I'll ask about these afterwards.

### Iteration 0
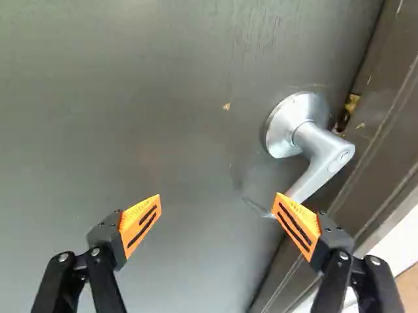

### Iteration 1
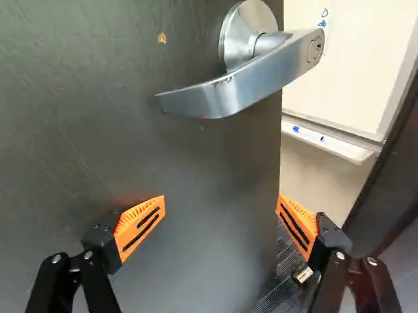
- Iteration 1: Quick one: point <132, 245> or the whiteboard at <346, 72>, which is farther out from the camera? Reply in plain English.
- The whiteboard at <346, 72> is further.
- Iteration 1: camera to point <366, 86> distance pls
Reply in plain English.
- It's about 422 mm away.
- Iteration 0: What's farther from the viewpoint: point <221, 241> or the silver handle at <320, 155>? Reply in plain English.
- Probably point <221, 241>.
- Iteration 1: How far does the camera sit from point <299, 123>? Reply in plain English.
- Looks like 633 mm.
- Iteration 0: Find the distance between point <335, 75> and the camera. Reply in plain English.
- 155 mm or so.
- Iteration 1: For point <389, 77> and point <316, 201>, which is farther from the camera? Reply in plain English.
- Farther: point <316, 201>
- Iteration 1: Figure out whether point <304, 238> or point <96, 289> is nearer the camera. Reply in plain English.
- Point <96, 289>, it seems.
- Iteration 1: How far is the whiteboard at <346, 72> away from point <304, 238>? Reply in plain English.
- Somewhere around 552 mm.
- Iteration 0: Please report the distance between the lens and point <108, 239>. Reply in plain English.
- That's 107 mm.
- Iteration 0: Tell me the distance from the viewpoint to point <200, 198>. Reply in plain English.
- That's 201 mm.
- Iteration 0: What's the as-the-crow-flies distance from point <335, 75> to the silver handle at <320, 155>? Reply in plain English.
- approx 84 mm
